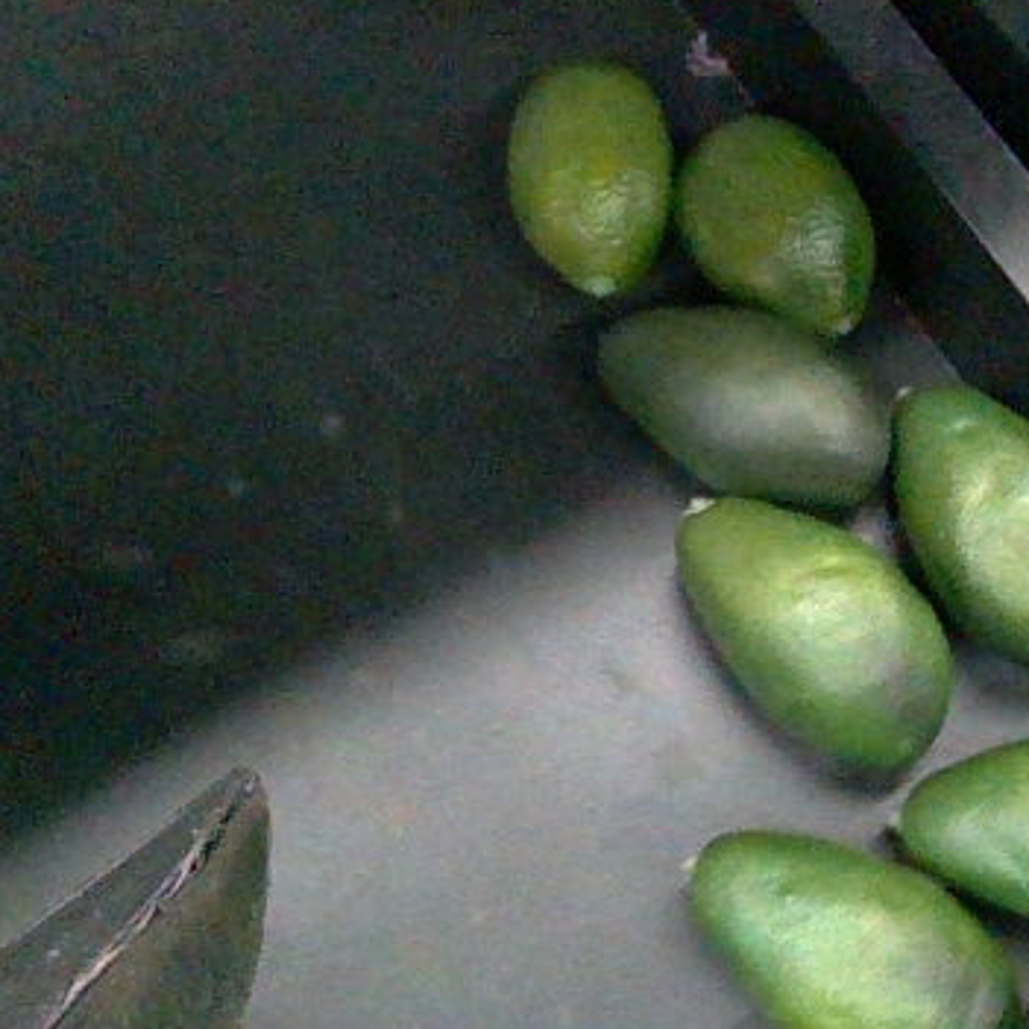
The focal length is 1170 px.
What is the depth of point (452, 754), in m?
0.373
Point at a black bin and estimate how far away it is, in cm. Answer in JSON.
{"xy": [68, 282], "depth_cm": 41.6}
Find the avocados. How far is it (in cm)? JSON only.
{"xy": [819, 628], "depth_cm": 32.6}
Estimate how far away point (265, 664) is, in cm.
37.9
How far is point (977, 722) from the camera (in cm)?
37.2
